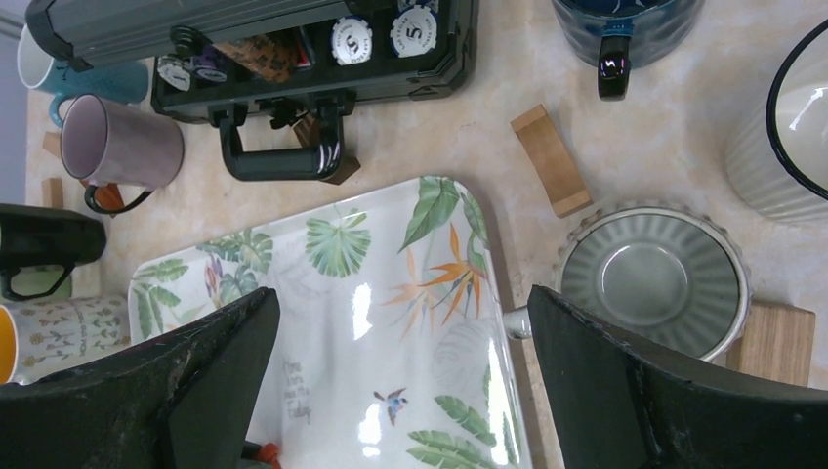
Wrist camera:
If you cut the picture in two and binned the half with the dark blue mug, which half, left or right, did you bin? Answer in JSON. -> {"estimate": "right"}
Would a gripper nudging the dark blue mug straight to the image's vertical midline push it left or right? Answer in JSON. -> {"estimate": "left"}
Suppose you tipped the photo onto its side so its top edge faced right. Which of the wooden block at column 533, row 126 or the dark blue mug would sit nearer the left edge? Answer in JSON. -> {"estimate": "the wooden block"}
